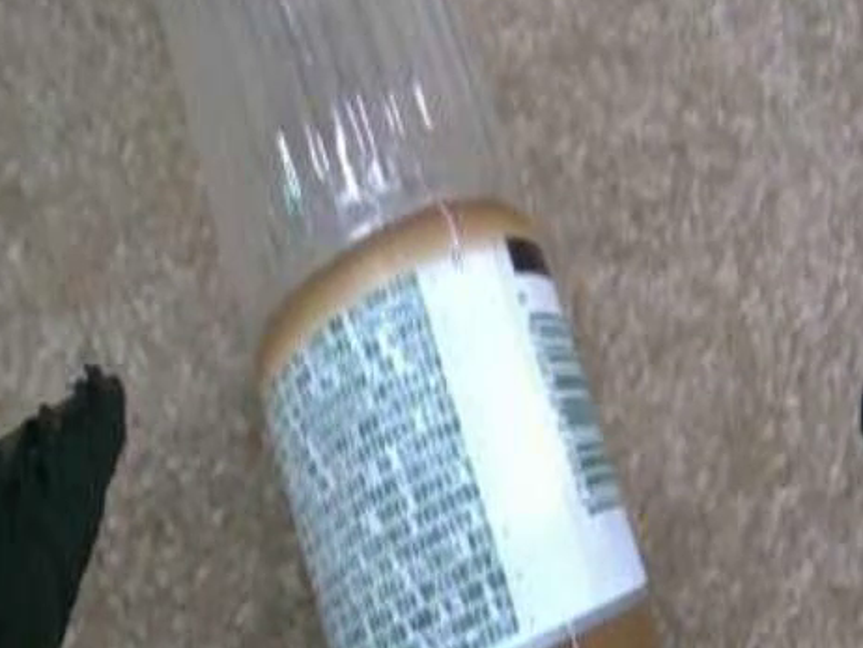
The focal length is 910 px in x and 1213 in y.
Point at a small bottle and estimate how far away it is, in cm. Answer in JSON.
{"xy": [434, 424], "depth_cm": 13.2}
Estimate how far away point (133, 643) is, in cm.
15.8
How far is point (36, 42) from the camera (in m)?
0.182
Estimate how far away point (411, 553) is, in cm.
13.0
